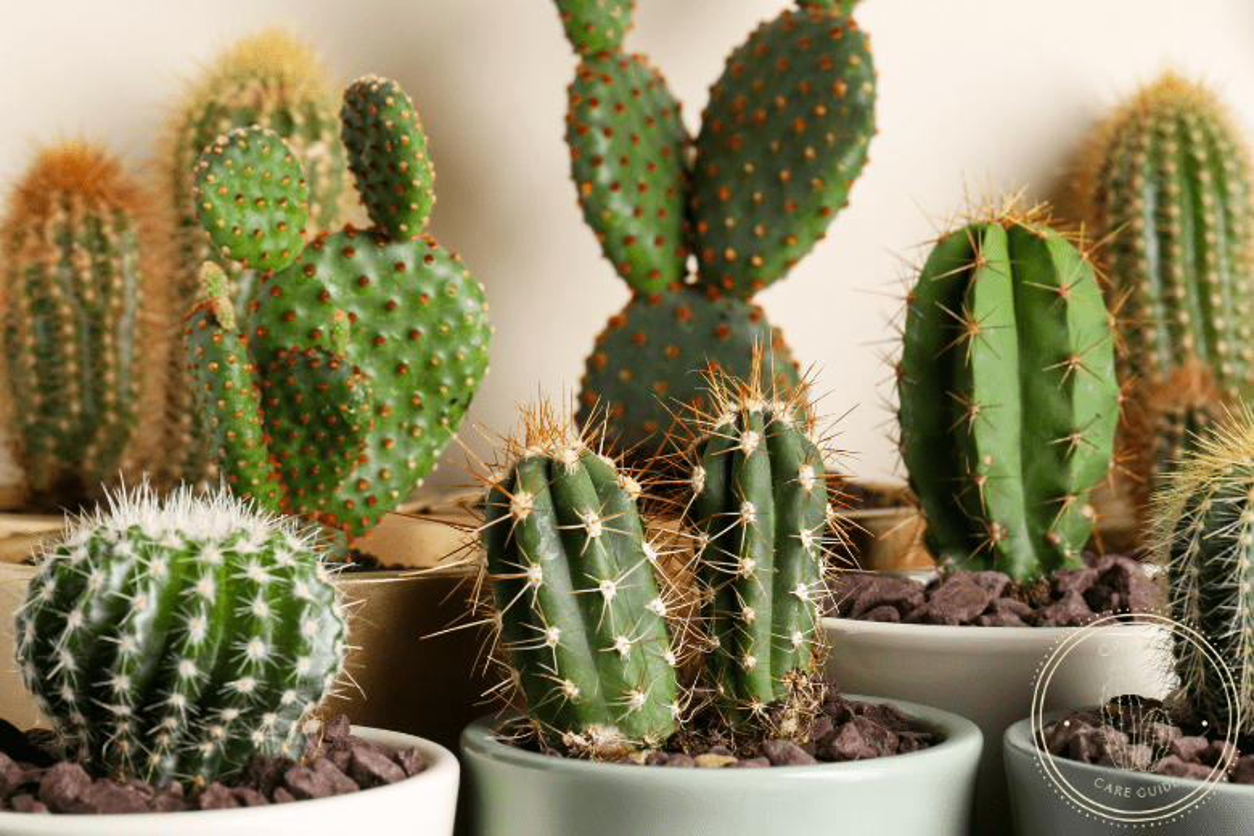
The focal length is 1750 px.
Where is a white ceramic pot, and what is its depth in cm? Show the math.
Position in the image: (994, 677)
Edges: (827, 671), (1167, 680)
Apparent size = √((1167 − 827)² + (680 − 671)²) = 340 px
Physical size ≈ 9.0 cm
Distance from the camera = focal length × physical size / apparent size = 1750 × 9.0 / 340 = 46.3 cm
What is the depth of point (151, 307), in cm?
55.8
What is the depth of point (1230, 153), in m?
0.661
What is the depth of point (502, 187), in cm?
62.8
